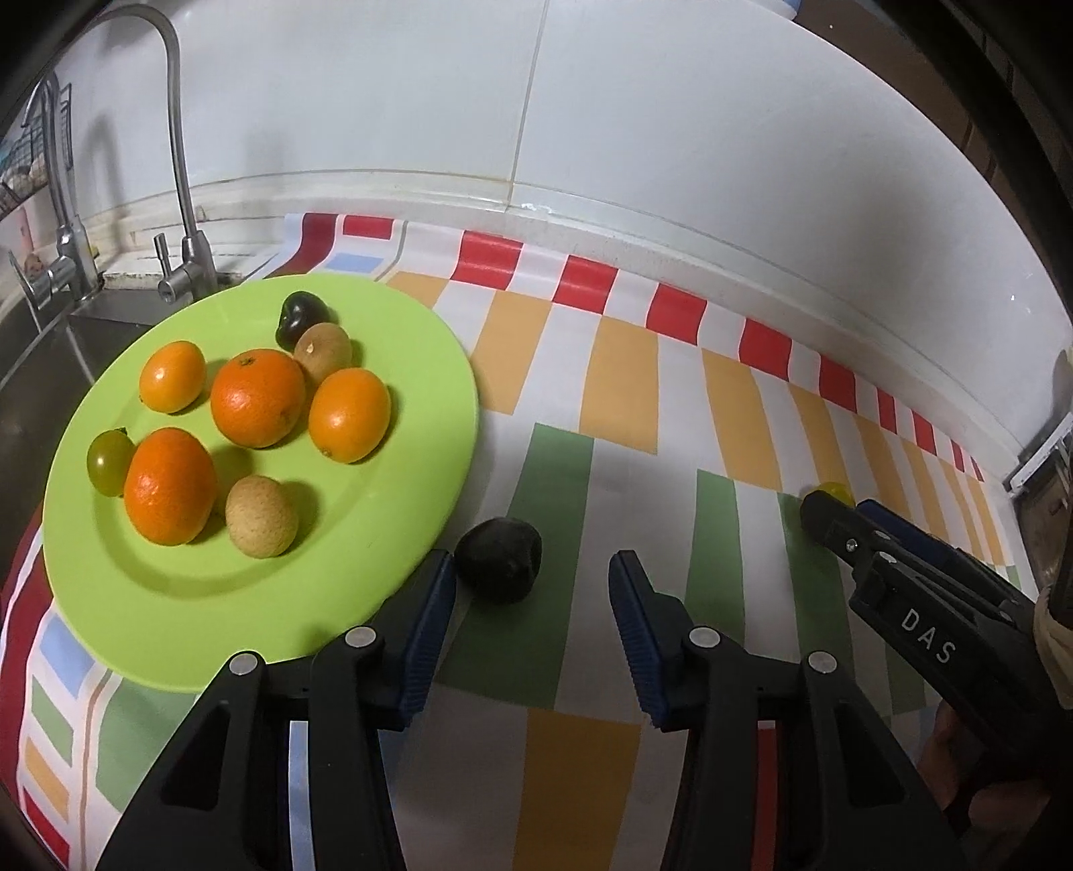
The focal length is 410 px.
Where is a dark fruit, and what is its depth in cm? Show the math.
Pixel: (497, 557)
Edges: (481, 597), (515, 518)
Size in the image = sqrt((515 - 481)^2 + (597 - 518)^2) = 86 px
True size ≈ 2.6 cm
Depth = focal length * true size / size in the image = 410 * 2.6 / 86 = 12.4 cm
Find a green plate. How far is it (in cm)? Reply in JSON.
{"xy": [273, 609], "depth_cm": 9.9}
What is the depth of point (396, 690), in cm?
6.3
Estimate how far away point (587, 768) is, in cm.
9.7
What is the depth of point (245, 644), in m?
0.088
